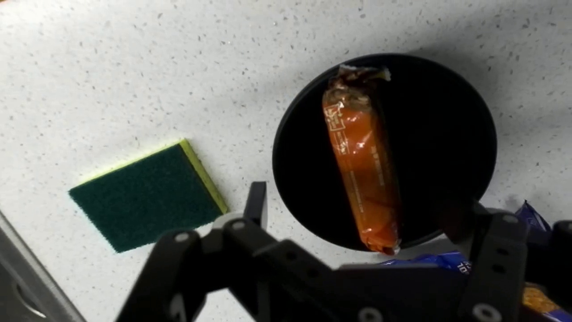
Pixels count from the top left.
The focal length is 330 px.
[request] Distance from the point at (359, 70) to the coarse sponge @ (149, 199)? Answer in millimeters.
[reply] I'd say 195 mm.
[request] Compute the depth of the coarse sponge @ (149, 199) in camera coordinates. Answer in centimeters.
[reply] I'd say 26 cm.
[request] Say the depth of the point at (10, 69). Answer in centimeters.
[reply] About 24 cm from the camera.
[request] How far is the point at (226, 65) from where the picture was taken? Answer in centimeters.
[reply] Roughly 23 cm.
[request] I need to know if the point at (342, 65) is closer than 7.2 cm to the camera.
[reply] nope
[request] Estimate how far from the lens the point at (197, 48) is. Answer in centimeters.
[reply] 23 cm, roughly.
